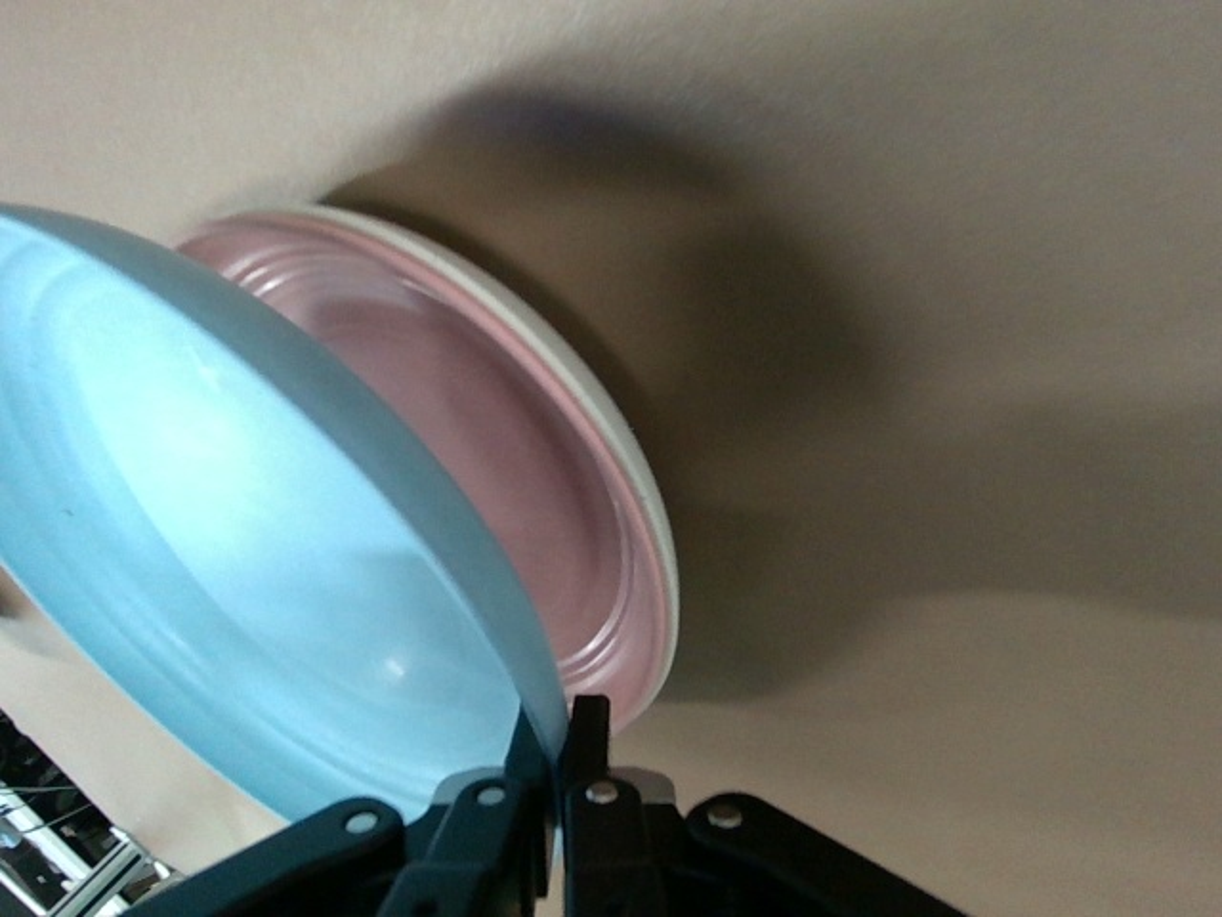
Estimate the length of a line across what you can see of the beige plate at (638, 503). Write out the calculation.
True size ≈ 13.7 cm
Opposite edges: (298, 210), (676, 643)
Size in the image = √((676 − 298)² + (643 − 210)²) = 575 px
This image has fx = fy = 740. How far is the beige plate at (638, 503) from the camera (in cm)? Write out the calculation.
Distance from the camera = focal length × true size / size in the image = 740 × 13.7 / 575 = 17.6 cm
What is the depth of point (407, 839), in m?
0.112
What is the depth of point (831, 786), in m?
0.253
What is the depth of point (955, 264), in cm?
14.8
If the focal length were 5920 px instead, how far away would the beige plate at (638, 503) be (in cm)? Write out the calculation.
Distance from the camera = focal length × true size / size in the image = 5920 × 13.7 / 575 = 141.1 cm
